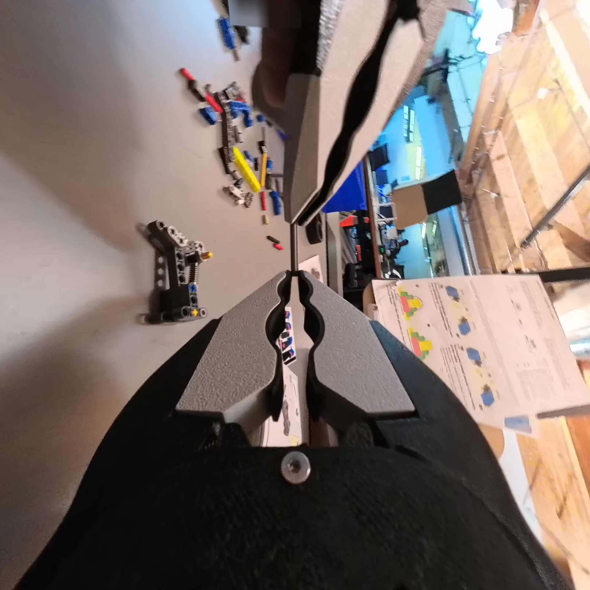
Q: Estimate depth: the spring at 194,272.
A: 0.181 metres
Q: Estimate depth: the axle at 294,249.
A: 0.144 metres
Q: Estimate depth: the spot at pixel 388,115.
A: 0.132 metres
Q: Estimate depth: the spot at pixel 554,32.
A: 3.290 metres
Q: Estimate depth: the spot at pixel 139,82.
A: 0.169 metres
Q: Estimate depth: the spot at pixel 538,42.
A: 3.797 metres
